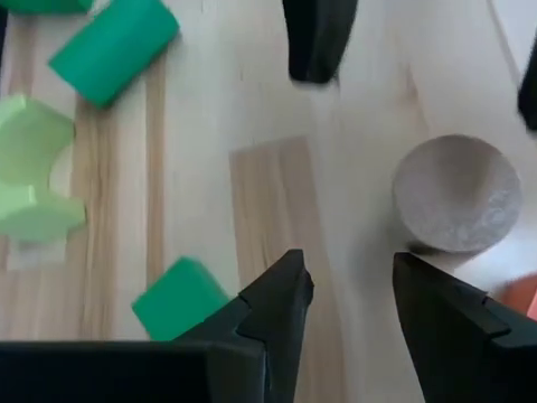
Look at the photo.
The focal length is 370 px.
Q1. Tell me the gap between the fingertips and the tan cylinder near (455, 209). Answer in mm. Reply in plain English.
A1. Around 37 millimeters to the tan cylinder near (455, 209).

